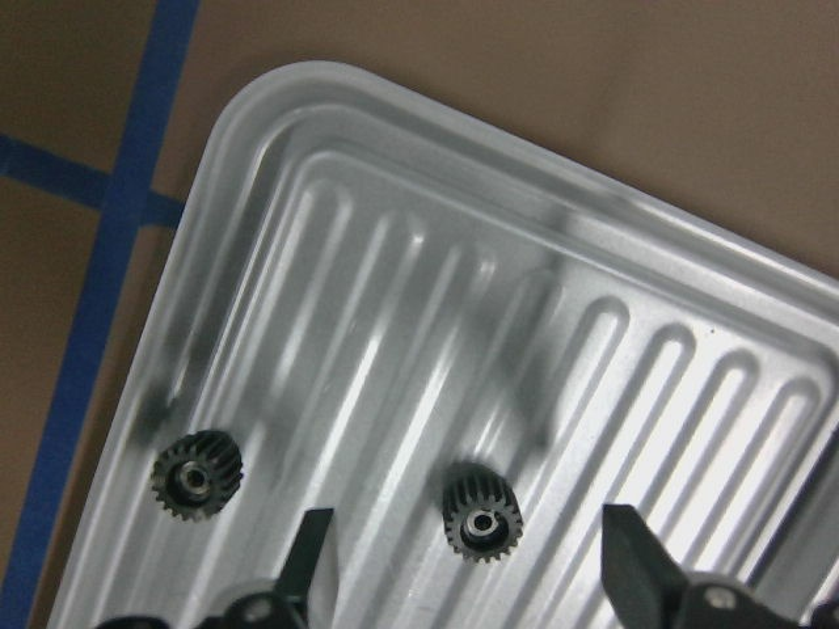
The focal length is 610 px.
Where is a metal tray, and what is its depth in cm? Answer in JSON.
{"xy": [270, 98], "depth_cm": 14.8}
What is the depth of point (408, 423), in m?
0.171
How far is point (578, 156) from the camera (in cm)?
15.9
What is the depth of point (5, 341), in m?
0.167
